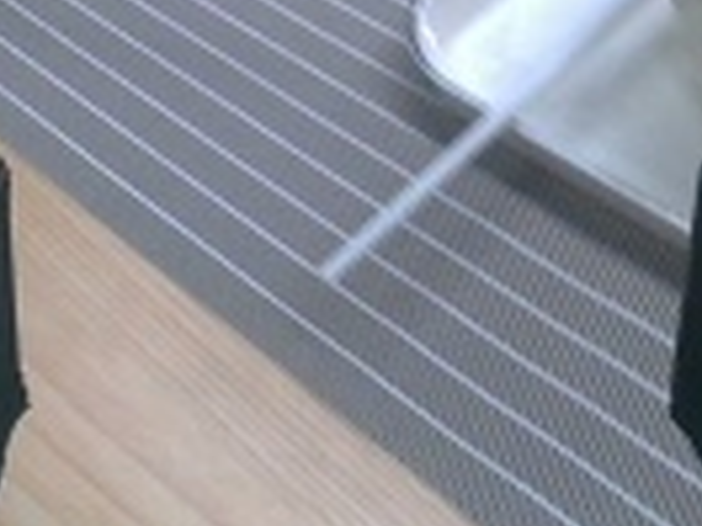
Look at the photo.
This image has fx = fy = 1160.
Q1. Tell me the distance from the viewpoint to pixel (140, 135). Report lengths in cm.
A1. 31.2 cm

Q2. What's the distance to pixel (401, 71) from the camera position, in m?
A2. 0.324 m

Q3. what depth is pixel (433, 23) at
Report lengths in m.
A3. 0.314 m

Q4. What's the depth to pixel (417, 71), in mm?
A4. 324 mm

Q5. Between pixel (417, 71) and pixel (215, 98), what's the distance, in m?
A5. 0.057 m

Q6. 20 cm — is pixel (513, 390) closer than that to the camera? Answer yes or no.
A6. no

